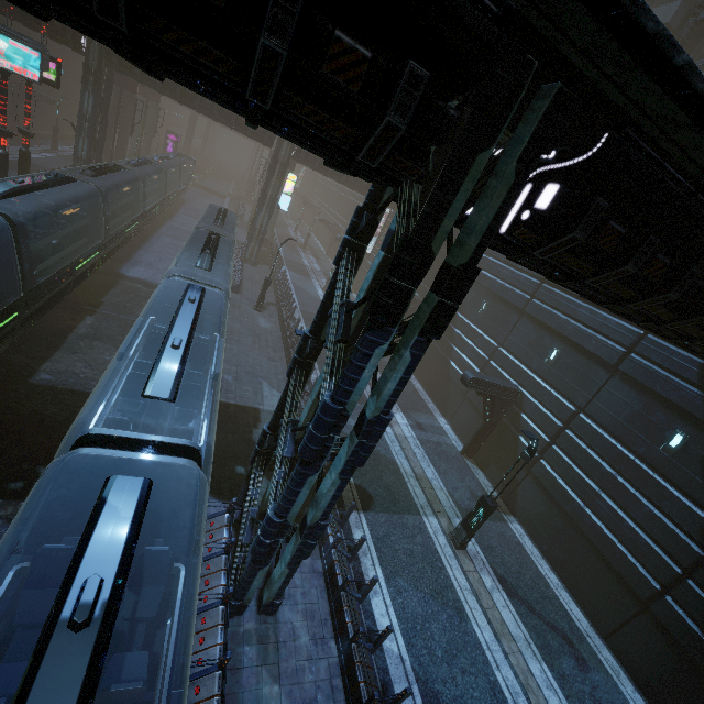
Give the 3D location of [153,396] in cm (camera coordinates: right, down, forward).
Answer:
(-382, 86, 677)

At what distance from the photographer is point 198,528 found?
9969 mm

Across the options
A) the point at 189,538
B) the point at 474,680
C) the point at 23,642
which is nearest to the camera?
the point at 23,642

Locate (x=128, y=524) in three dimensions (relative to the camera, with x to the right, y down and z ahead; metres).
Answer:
(-2.83, 2.18, 4.46)

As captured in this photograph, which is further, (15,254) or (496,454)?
(496,454)

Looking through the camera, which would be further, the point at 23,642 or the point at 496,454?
the point at 496,454

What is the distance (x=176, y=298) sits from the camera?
12.7 metres

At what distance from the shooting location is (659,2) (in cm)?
2780

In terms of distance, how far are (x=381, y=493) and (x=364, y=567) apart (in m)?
3.51

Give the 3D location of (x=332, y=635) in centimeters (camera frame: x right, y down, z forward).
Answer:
(-51, 744, 925)

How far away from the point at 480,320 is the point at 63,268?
22.2 m

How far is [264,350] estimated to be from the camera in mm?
20766

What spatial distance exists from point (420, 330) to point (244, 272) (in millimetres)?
28659

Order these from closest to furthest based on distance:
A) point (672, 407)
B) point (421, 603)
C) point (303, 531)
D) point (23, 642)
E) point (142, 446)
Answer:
point (23, 642), point (142, 446), point (303, 531), point (421, 603), point (672, 407)

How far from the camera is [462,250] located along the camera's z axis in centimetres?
520

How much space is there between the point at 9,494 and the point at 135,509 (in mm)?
8664

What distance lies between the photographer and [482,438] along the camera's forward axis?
64.1 feet

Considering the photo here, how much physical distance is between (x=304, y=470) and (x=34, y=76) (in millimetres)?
25088

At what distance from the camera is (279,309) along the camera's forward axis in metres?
26.2

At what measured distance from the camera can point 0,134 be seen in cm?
1862

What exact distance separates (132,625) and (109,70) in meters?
35.7

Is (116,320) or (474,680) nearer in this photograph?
(474,680)

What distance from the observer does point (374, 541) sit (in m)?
12.4
